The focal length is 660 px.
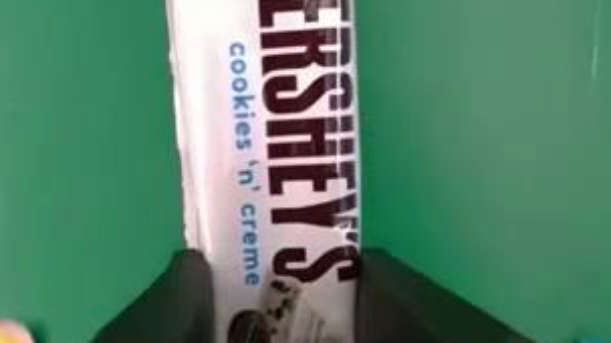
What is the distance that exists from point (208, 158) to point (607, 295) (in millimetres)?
104

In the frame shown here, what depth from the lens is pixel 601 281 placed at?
0.510ft

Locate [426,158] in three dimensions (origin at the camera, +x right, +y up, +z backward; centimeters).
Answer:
(2.8, 0.3, -16.0)

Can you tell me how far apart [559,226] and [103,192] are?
0.11 m

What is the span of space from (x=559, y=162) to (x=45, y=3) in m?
0.14

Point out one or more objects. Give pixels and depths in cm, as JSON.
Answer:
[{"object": "blue-white candy bar", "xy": [265, 85], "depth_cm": 9.6}]

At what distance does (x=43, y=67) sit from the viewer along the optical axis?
0.561 ft

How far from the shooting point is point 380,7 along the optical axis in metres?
0.16

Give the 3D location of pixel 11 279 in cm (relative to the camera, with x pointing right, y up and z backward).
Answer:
(-8.1, -3.0, -16.9)

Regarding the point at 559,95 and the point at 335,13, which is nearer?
the point at 335,13

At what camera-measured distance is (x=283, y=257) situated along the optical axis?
9.8 centimetres

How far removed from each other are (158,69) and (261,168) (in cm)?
8.2

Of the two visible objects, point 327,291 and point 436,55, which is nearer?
point 327,291

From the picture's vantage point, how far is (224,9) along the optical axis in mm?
95

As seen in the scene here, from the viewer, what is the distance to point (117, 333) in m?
0.07

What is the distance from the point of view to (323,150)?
0.320ft

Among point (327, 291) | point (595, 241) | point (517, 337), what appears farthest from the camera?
point (595, 241)

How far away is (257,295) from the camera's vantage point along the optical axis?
0.10 meters
